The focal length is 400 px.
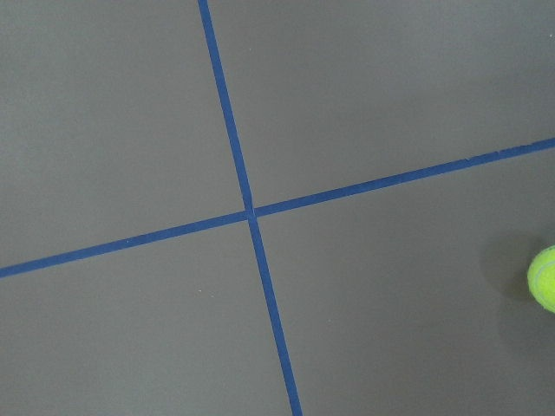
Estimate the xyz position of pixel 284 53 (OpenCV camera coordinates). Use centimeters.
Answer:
(0.7, -17.2, 44.1)

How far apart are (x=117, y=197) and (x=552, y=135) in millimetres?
473

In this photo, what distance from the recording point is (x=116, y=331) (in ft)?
1.427

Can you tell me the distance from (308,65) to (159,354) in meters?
0.352

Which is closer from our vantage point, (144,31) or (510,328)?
(510,328)

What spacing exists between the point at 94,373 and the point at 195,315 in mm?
126

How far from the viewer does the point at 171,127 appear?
0.443 meters

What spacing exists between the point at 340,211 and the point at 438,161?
4.62 inches

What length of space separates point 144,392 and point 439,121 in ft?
1.408

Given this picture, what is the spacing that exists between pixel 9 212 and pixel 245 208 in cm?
26.3

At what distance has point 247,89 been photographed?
44.1 centimetres

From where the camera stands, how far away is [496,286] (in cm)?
42.2

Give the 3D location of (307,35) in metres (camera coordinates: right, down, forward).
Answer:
(0.033, -0.191, 0.441)

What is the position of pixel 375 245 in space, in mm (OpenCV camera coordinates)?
(104, 38, 428)

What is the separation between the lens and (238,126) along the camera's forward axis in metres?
0.440

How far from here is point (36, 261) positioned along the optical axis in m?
0.442

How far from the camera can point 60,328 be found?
438 mm

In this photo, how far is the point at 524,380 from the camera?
416 millimetres

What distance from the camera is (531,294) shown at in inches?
16.49
